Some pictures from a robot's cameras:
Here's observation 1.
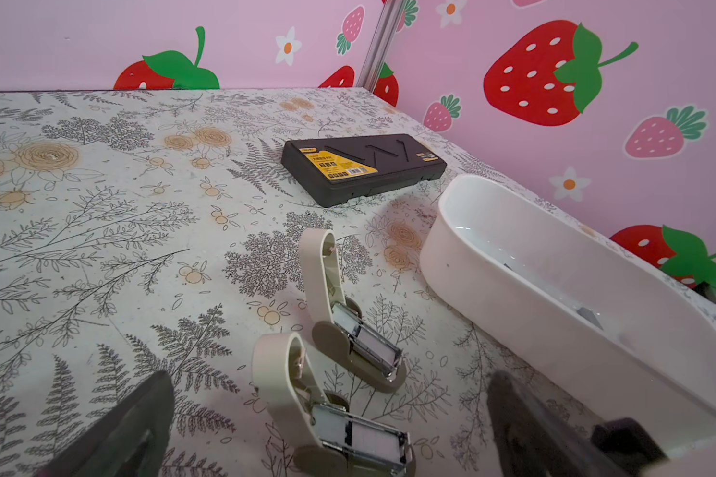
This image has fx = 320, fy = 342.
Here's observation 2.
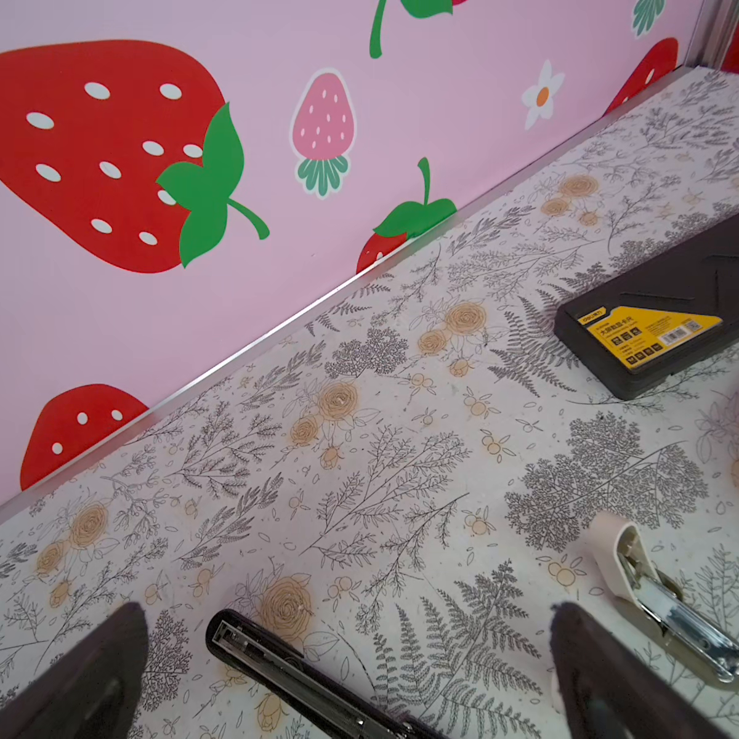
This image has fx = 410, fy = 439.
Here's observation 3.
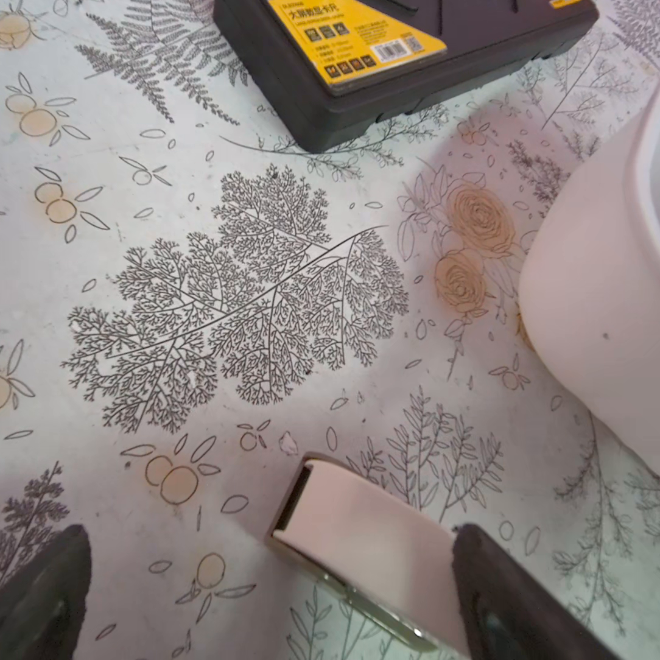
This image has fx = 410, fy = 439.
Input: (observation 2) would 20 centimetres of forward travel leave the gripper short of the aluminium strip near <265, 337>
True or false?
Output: true
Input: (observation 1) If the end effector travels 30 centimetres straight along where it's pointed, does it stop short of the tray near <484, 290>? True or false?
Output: false
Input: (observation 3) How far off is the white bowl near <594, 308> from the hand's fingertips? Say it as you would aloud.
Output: thirteen centimetres
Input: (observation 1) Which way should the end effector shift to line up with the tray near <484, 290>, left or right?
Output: right
